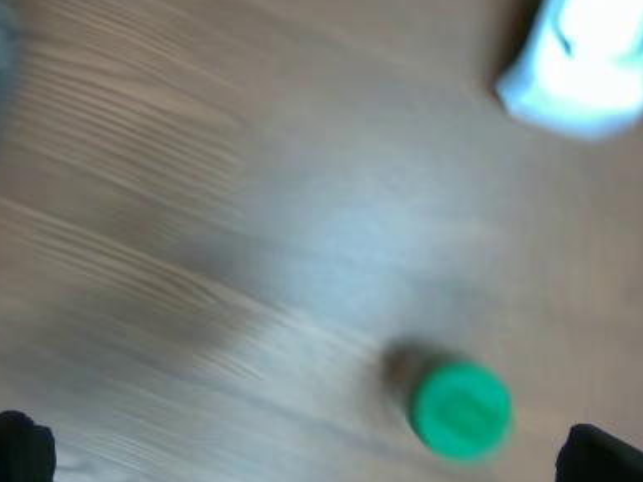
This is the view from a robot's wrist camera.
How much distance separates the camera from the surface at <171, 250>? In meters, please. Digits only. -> 0.409
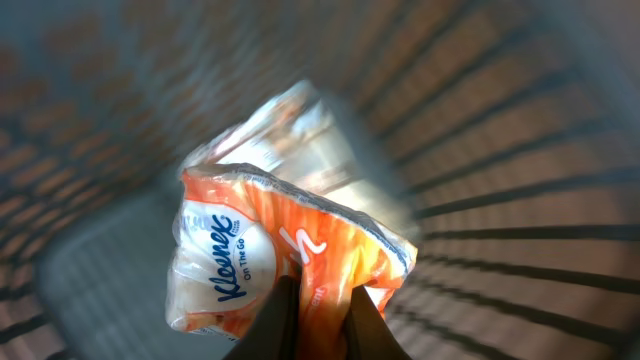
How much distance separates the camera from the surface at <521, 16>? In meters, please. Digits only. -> 0.183
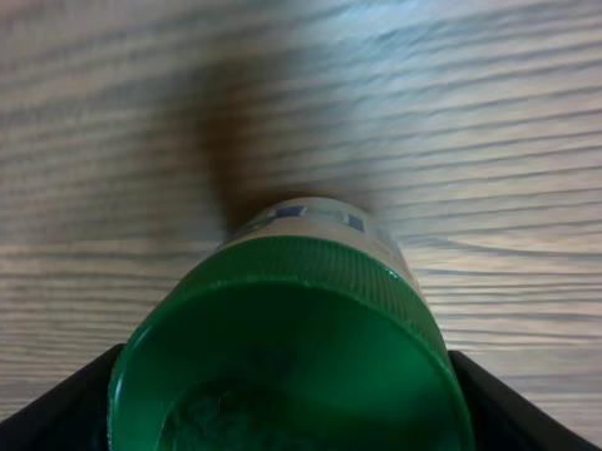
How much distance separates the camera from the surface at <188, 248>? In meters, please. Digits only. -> 0.169
